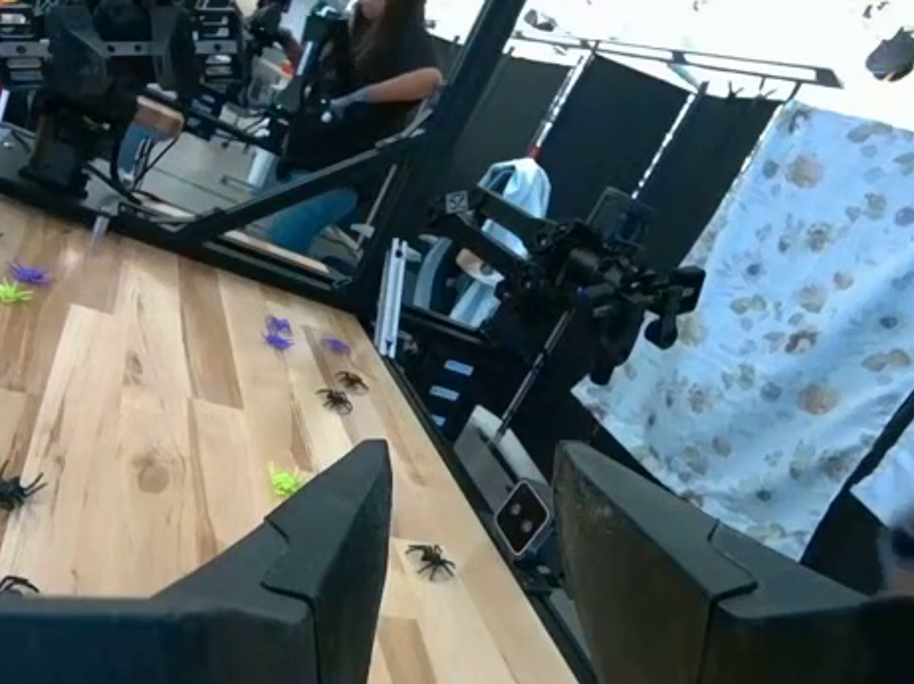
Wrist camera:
Someone sees this photo reflected in a mirror. Which half, left or right, should they look at to find the black spider near column 0, row 488?
right
If you stood in front of the camera looking at it, would the black spider near column 0, row 488 be on your left?
no
